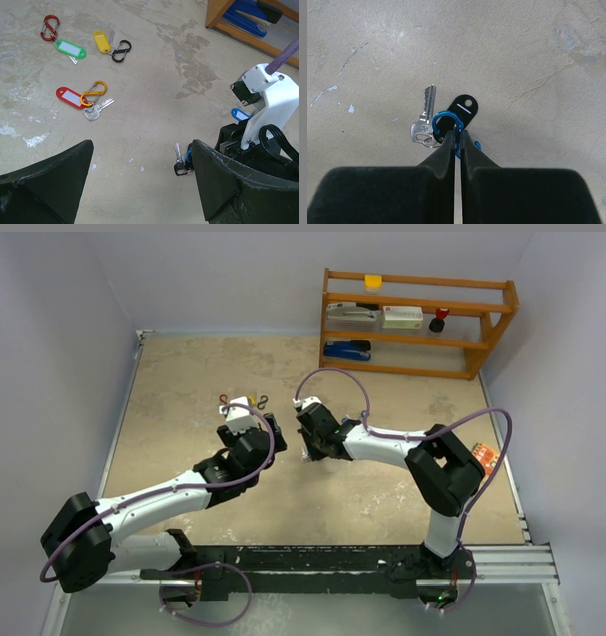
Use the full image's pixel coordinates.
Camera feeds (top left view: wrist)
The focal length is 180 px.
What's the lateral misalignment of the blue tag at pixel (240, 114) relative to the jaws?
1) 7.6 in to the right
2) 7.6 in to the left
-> 1
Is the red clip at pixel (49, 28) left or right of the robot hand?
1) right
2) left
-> 2
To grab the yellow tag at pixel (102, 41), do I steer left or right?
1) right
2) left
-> 2
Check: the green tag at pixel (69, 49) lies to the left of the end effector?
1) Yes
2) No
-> 1
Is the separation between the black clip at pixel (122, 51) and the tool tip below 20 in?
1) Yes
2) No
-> 1
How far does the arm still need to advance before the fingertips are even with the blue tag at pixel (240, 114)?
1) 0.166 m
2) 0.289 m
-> 1
